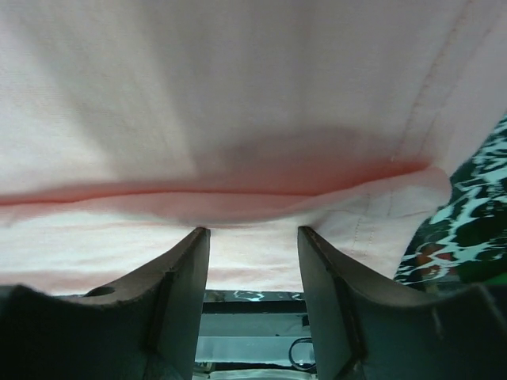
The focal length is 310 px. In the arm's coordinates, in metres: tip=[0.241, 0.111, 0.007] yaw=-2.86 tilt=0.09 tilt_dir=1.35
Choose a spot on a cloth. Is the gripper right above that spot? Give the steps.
Cloth: at (252, 120)
Where the gripper would land: (253, 231)
Gap right in the picture: about 0.001 m
Gap up in the picture: about 0.064 m
Picture right, in the arm's axes = (cos(yaw), sin(yaw)) = (cos(-2.86), sin(-2.86)) = (-0.961, -0.278)
Picture up, in the arm's axes = (-sin(yaw), cos(yaw)) = (0.278, -0.961)
Move = gap right * picture right + gap up * picture up = 0.001 * (-0.961, -0.278) + 0.064 * (0.278, -0.961) = (0.017, -0.062) m
Goal = tip + move = (0.241, 0.111) + (0.017, -0.062) = (0.258, 0.049) m
Distance to move = sqrt(0.017^2 + (-0.062)^2) = 0.064 m
Lined up (within 0.02 m)? 0.064 >= 0.02, so no
